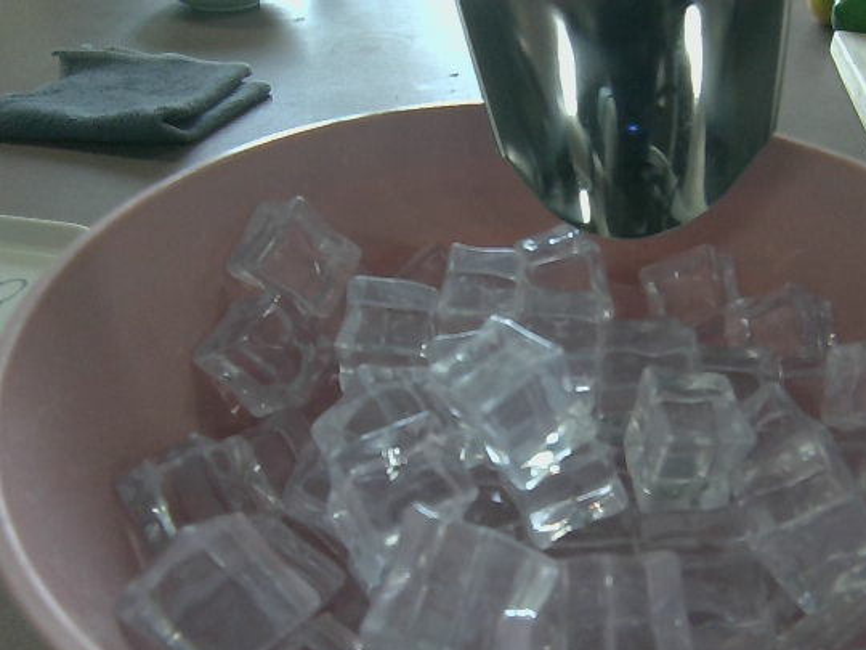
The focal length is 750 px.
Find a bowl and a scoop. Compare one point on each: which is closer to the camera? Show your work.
Bowl: pixel (101, 389), depth ≈ 15.5 cm
Scoop: pixel (632, 108), depth ≈ 18.4 cm
Depths: 15.5 < 18.4
Closer: bowl
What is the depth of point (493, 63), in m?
0.190
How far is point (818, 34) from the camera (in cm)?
61.9
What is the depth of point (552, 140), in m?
0.197
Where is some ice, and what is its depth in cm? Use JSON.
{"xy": [291, 252], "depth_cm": 19.8}
